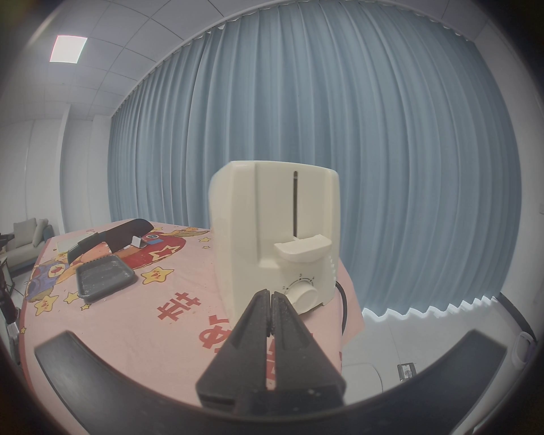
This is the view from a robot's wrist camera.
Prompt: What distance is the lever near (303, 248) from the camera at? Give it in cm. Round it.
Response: 11

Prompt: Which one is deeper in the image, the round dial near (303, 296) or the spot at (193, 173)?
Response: spot at (193, 173)

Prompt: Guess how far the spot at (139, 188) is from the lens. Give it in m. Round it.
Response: 1.46

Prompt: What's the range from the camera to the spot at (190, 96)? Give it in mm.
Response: 964

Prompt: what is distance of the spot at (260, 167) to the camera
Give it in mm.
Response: 108

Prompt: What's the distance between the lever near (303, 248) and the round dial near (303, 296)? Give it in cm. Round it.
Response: 5

